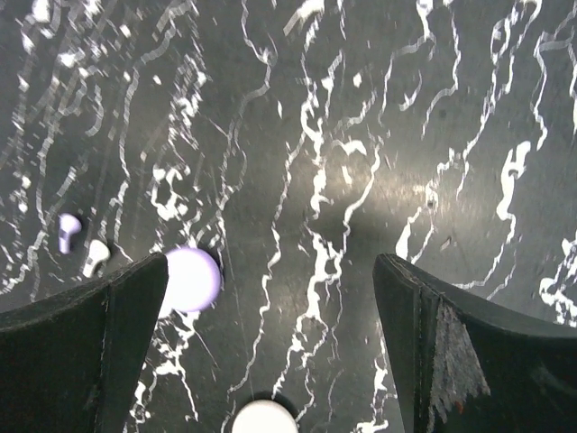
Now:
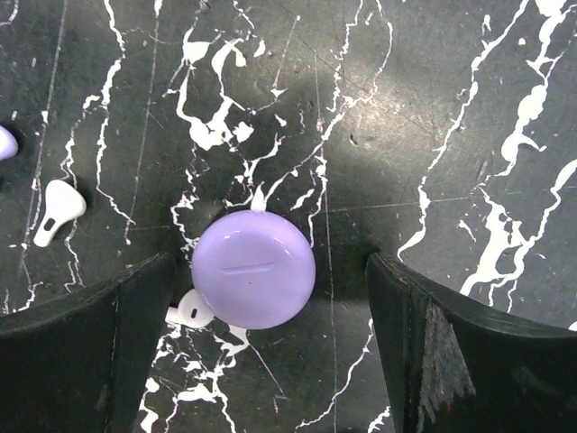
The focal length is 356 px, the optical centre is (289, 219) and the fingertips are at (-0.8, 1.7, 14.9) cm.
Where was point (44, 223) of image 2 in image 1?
[88, 261]
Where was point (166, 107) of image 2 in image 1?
[146, 200]
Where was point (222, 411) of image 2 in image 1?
[182, 381]
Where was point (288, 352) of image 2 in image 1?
[217, 335]
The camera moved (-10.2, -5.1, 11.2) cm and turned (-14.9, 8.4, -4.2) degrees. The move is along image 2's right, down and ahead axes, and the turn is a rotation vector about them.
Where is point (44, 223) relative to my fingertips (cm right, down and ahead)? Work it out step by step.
In image 1: (88, 261)
Lens distortion: small
Without the rotation = (88, 261) rotated by (14.9, -8.4, 4.2) degrees = (11, 149)
Shift in y = 149 - 223 = -74 px
Pixels from centre = 149 - 219 = -70 px
Depth = (focal length * move down - pixels from centre * move ahead) / shift = (356 * (-5.1) - (-70) * 11.2) / (-74) = (-1815.6 - (-784)) / (-74) = -1031.6 / (-74) = 13.9 cm
Right of the camera = (x - centre x) * depth / focal length = (44 - 289) * 13.9 / 356 = -9.6 cm
Down from the camera = (y - centre y) * depth / focal length = (223 - 219) * 13.9 / 356 = 0.2 cm
From the fingertips = (right, down, depth) - fingertips = (-9.6, 0.2, 13.9) - (-0.8, 1.7, 14.9) = (-8.8, -1.5, -1.0) cm
Between the fingers? no
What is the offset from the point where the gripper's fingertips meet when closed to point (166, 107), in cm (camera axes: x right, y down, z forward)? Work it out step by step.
In image 1: (146, 200)
Lens distortion: small
Without the rotation = (146, 200) rotated by (14.9, -8.4, 4.2) degrees = (76, 84)
Shift in x = 76 - 166 = -90 px
Pixels from centre = 76 - 289 = -213 px
Depth = (focal length * move right - pixels from centre * move ahead) / shift = (356 * (-10.2) - (-213) * 11.2) / (-90) = (-3631.2 - (-2385.6)) / (-90) = -1245.6 / (-90) = 13.8 cm
Right of the camera = (x - centre x) * depth / focal length = (166 - 289) * 13.8 / 356 = -4.8 cm
Down from the camera = (y - centre y) * depth / focal length = (107 - 219) * 13.8 / 356 = -4.3 cm
From the fingertips = (right, down, depth) - fingertips = (-4.8, -4.3, 13.8) - (-0.8, 1.7, 14.9) = (-4.0, -6.0, -1.1) cm
Between the fingers? no
